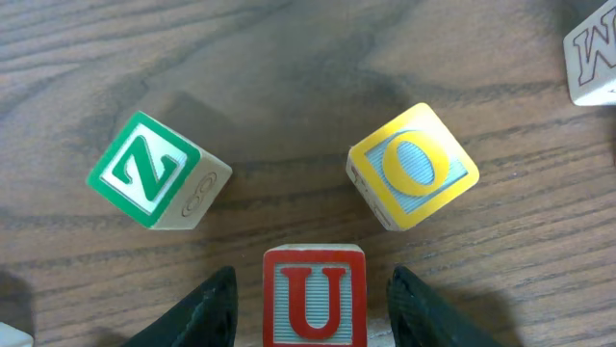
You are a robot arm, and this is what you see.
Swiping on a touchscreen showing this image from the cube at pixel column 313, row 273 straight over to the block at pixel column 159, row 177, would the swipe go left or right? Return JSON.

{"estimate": "left"}

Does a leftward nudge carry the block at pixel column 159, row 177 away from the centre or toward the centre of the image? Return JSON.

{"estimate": "away from the centre"}

